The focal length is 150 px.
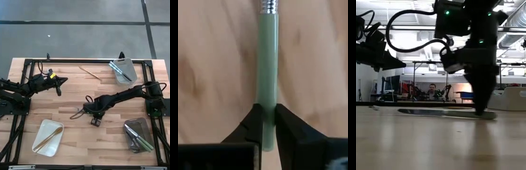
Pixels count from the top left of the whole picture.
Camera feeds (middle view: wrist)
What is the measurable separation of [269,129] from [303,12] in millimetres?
68

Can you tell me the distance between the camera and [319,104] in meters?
0.095

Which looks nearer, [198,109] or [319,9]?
[319,9]

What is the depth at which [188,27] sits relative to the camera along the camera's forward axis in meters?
0.080

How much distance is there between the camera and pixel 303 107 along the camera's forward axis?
95 mm

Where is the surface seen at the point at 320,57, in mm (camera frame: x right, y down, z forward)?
(31, -15, 86)

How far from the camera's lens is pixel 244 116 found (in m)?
0.098

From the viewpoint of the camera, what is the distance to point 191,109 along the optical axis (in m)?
0.097

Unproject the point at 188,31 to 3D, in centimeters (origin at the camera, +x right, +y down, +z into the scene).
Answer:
(-4.0, -2.9, 8.0)

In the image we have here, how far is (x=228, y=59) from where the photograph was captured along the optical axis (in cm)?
8.5

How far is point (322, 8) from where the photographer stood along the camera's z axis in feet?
0.251

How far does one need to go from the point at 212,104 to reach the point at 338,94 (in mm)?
77

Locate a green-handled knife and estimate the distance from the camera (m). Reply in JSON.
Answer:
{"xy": [268, 61], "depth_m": 0.083}

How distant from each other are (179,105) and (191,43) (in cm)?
4.1

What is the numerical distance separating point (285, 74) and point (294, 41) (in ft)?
0.059

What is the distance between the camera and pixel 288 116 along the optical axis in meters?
0.086
